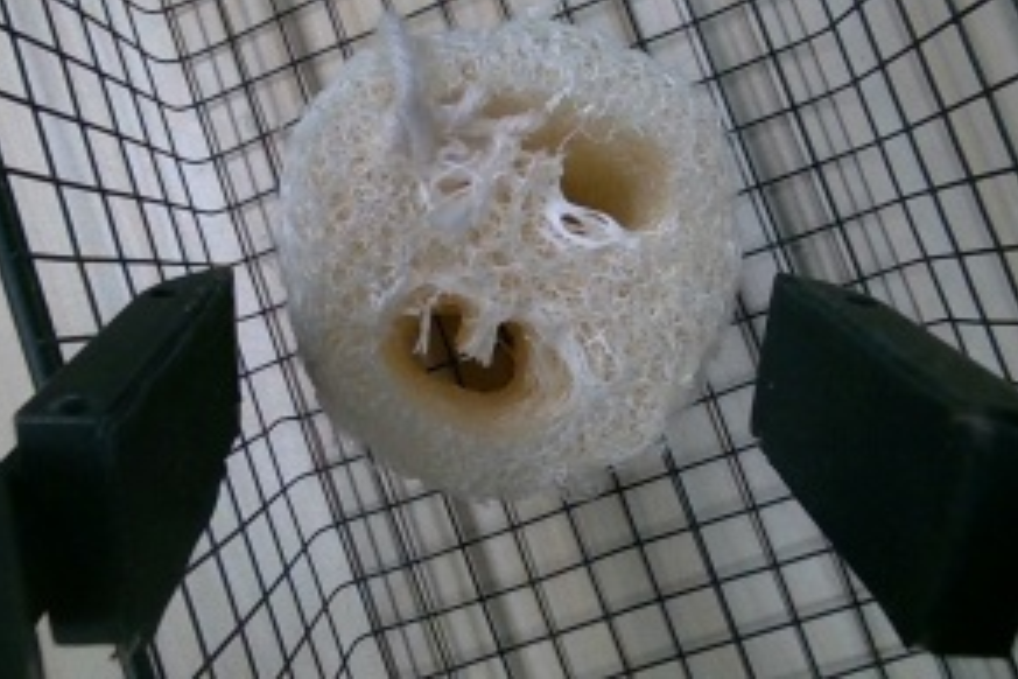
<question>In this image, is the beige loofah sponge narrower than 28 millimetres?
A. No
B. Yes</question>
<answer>A.</answer>
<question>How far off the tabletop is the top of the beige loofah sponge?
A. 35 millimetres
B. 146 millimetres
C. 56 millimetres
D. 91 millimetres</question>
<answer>D.</answer>
